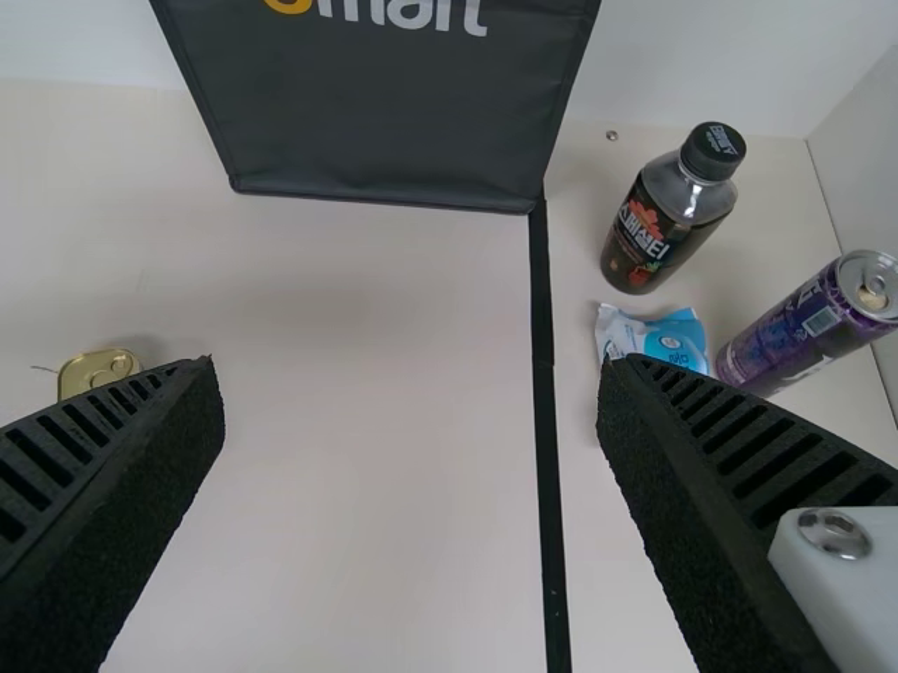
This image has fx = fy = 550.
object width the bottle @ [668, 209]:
71 mm
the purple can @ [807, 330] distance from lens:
379 mm
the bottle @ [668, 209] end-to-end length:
165 mm
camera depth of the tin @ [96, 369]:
397 mm
